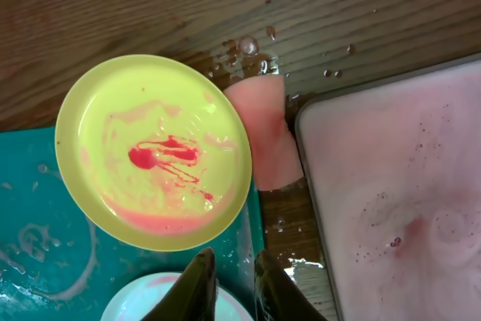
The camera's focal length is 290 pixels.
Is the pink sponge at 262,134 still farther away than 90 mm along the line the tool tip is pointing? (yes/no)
yes

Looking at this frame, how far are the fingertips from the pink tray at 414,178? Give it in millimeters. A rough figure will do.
233 mm.

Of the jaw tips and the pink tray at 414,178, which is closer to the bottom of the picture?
The jaw tips.

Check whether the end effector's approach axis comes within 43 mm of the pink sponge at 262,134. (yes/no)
yes

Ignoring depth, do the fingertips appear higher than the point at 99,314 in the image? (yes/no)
Yes.

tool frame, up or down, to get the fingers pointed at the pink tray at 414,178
Down.

